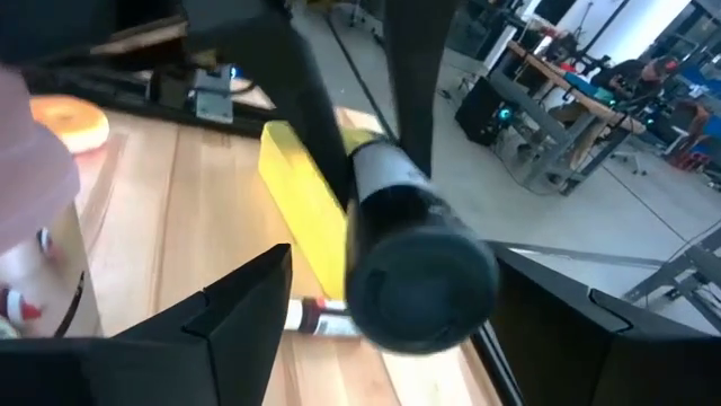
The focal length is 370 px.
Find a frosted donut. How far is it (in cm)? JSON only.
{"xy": [69, 114], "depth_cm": 40.9}
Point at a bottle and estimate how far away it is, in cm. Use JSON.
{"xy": [421, 266], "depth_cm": 7.7}
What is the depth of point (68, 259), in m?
0.175
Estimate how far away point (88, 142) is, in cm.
40.6
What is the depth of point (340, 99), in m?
2.891
